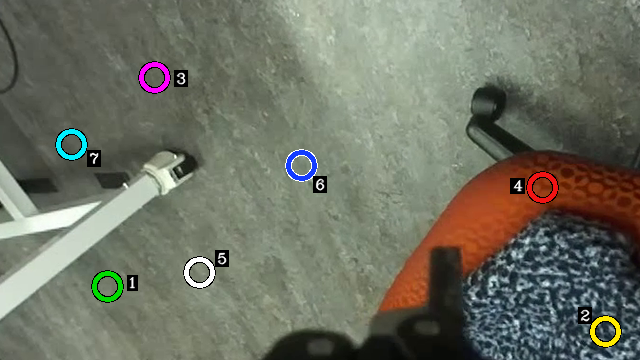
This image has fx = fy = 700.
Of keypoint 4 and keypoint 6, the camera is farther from keypoint 6.
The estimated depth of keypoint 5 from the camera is 2.0 m.
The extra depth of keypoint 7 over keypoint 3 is 0.3 m.
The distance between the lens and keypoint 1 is 2.3 m.
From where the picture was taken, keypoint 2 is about 0.6 m away.
